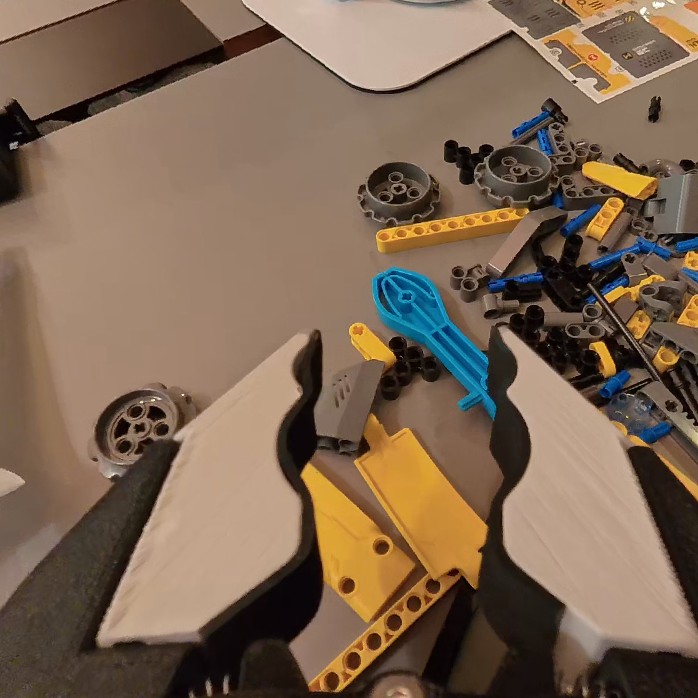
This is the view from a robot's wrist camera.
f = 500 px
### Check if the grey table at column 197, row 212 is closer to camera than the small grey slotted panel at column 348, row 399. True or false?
False.

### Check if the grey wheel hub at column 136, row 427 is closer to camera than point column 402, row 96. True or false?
True.

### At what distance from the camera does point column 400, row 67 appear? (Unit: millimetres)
About 305 millimetres.

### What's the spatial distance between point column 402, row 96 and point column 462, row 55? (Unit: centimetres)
About 4.8 centimetres.

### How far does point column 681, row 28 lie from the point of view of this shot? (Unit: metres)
About 0.299 metres.

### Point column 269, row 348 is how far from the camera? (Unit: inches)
About 8.5 inches.

